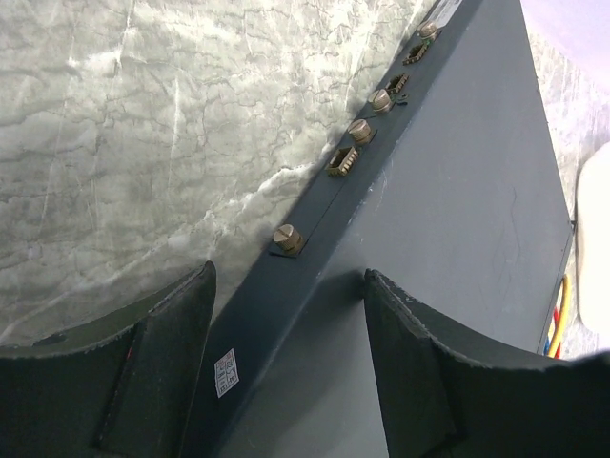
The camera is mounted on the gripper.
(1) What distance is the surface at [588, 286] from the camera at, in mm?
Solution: roughly 583 mm
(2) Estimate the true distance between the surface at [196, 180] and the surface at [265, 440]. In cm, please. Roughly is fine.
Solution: roughly 10 cm
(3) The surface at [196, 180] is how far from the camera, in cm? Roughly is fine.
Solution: roughly 15 cm
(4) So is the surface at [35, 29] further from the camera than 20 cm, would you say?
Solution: no
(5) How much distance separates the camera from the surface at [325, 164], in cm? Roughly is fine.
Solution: roughly 19 cm
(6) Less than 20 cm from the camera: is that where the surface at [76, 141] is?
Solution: yes
